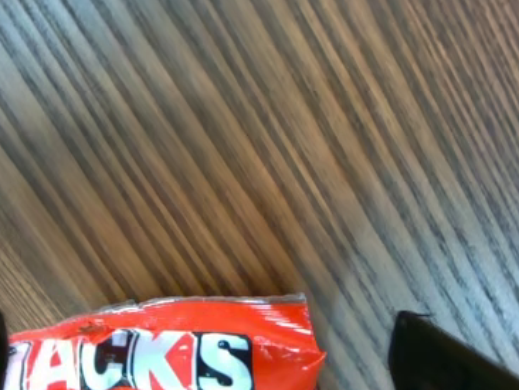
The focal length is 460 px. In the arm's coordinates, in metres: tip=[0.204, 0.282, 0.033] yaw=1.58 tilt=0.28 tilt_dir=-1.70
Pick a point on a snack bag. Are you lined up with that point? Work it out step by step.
Snack bag: pixel (175, 355)
Where the gripper would land: (241, 226)
Error right in the image: about -0.010 m
Error up in the image: about -0.023 m
Image right, in the arm's axes = (cos(yaw), sin(yaw)) = (cos(1.58), sin(1.58)) = (-0.009, 1.000)
Image up, in the arm's axes = (-sin(yaw), cos(yaw)) = (-1.000, -0.009)
Move = error right * image right + error up * image up = -0.010 * (-0.009, 1.000) + (-0.023) * (-1.000, -0.009) = (0.023, -0.010) m
New position = tip + move = (0.204, 0.282) + (0.023, -0.010) = (0.227, 0.272) m
Length of the move = sqrt(0.023^2 + (-0.010)^2) = 0.025 m
Lined up (within 0.02 m)? 0.025 >= 0.02, so no
